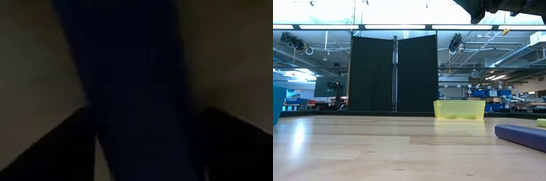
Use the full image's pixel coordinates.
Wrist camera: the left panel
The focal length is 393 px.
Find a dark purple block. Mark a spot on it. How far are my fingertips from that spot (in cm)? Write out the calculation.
Where the fingertips would meet: at (149, 123), depth ≈ 11.0 cm
Dark purple block: at (117, 16), depth ≈ 8.1 cm
Forward = object depth − fingertip depth = 8.1 − 11.0 = -2.9 cm
Right of the fingertips ≈ -0.9 cm
Down from the fingertips ≈ -2.7 cm
Straight-line distance = √(forward² + right² + down²) = √((-2.9)² + (-0.9)² + (-2.7)²) = 4.1 cm
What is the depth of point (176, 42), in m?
0.084
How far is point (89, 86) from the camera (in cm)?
9.0
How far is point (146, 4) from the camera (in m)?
0.079
